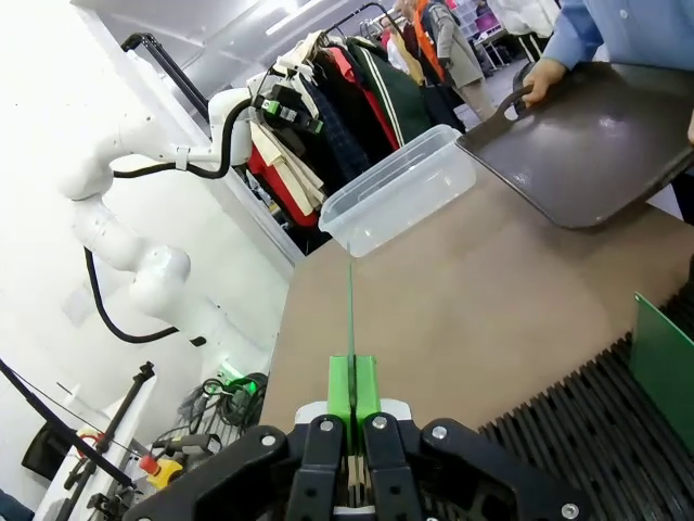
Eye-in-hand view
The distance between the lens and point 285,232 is two hundred forty-one centimetres.
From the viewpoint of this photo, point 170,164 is eighty-seven centimetres away.
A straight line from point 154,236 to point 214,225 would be thirty-five centimetres long.
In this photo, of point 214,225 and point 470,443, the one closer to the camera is point 470,443.
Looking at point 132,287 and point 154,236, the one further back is point 154,236.
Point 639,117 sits thirty-three centimetres from the camera.
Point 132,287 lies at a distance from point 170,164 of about thirty-one centimetres.
